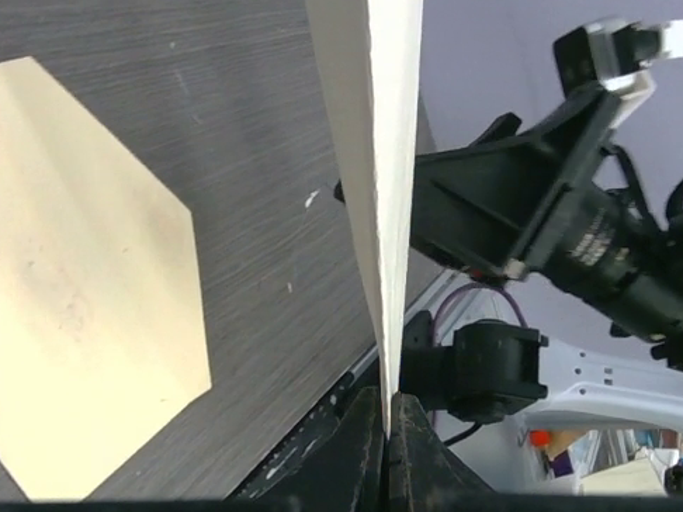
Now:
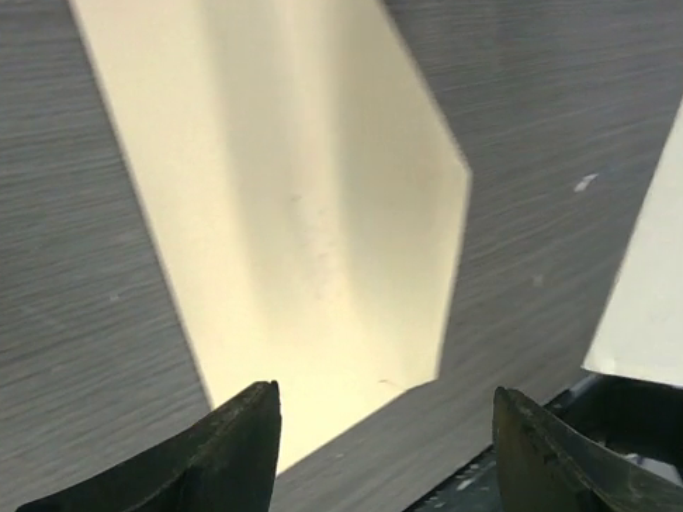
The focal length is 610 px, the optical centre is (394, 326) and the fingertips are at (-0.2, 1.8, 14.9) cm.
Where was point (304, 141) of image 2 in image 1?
[24, 213]
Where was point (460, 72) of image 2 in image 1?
[164, 131]
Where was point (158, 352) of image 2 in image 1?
out of view
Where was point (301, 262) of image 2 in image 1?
[51, 315]
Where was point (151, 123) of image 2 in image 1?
out of view
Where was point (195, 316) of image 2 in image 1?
out of view
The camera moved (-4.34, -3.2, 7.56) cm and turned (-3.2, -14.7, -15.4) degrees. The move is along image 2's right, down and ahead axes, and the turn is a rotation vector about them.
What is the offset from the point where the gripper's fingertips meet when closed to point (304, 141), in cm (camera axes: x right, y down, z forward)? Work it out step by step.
Match in image 1: (24, 213)
Lens distortion: small
With the camera's turn undone = (24, 213) rotated by (3.2, 14.7, 15.4) degrees = (249, 125)
Disparity in x = 249 - 304 = -55 px
Pixels from centre = 249 - 394 = -145 px
Depth = (focal length * move right - pixels from centre * move ahead) / disparity = (610 * (-4.34) - (-145) * 7.56) / (-55) = (-2647.4 - (-1096.2)) / (-55) = -1551.2 / (-55) = 28.2 cm
Right of the camera = (x - centre x) * depth / focal length = (304 - 394) * 28.2 / 610 = -4.2 cm
Down from the camera = (y - centre y) * depth / focal length = (141 - 326) * 28.2 / 610 = -8.6 cm
From the fingertips = (right, down, depth) - fingertips = (-4.2, -8.6, 28.2) - (-0.2, 1.8, 14.9) = (-4.0, -10.4, 13.3) cm
Between the fingers? no
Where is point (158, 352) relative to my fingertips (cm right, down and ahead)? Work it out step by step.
Match in image 1: out of view, so can't triangulate
Depth ~ 24.5 cm
Right of the camera = (x - centre x) * depth / focal length = (158 - 394) * 24.5 / 610 = -9.5 cm
Down from the camera = (y - centre y) * depth / focal length = (352 - 326) * 24.5 / 610 = 1.0 cm
From the fingertips = (right, down, depth) - fingertips = (-9.5, 1.0, 24.5) - (-0.2, 1.8, 14.9) = (-9.3, -0.8, 9.6) cm
Between the fingers? no
